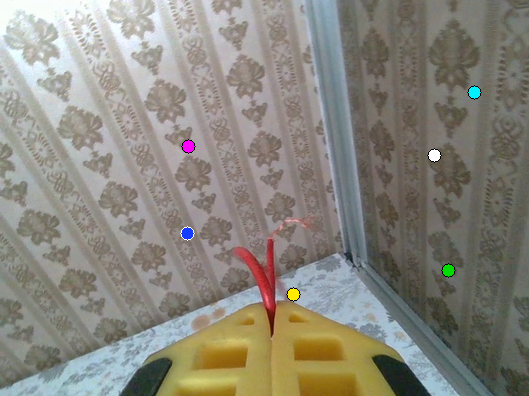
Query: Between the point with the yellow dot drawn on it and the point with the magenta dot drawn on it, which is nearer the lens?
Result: the point with the magenta dot drawn on it
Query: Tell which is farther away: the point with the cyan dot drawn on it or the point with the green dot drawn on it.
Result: the point with the green dot drawn on it
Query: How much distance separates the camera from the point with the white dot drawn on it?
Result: about 16.4 inches
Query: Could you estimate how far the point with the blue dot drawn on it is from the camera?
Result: about 25.3 inches
